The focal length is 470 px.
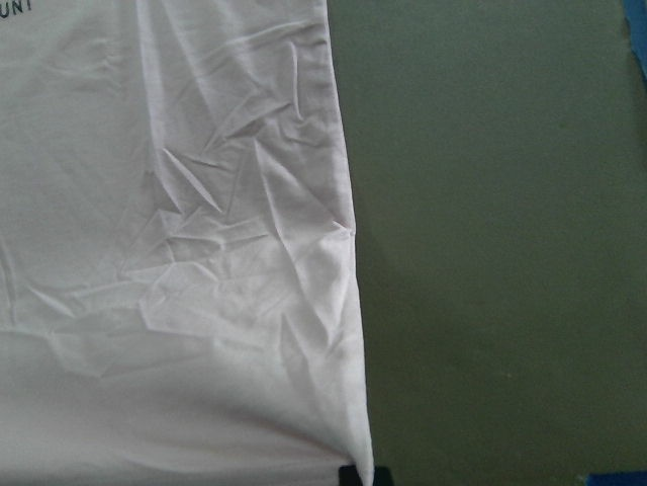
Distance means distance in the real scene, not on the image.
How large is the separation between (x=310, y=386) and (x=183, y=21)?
0.218 m

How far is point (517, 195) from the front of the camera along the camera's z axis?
9.18 inches

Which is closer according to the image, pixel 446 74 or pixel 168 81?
pixel 446 74

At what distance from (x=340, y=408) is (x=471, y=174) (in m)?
0.131

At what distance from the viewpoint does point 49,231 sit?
0.920 ft

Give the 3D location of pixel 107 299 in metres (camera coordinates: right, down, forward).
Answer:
(-0.125, 0.033, 0.269)

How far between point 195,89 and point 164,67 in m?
0.024

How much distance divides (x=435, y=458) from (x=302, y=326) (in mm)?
93

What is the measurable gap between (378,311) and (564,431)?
104 mm

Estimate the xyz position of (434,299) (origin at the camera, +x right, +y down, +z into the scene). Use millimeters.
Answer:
(55, 29, 237)

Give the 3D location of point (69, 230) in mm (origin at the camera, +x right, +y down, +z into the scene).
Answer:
(-152, -7, 278)

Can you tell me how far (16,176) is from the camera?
28.7 cm

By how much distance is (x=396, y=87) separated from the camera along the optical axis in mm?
248

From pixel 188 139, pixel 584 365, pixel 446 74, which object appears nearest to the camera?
pixel 584 365

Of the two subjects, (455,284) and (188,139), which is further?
(188,139)

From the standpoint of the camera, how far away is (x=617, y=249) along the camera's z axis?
22.3 cm

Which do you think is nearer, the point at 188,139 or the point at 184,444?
the point at 184,444

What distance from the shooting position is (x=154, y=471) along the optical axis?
0.235 meters

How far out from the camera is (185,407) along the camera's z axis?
237 mm

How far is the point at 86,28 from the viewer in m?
0.285

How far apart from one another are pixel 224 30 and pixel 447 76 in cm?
12.9

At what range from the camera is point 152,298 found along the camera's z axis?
263mm

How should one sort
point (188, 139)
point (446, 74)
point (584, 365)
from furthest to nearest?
point (188, 139)
point (446, 74)
point (584, 365)
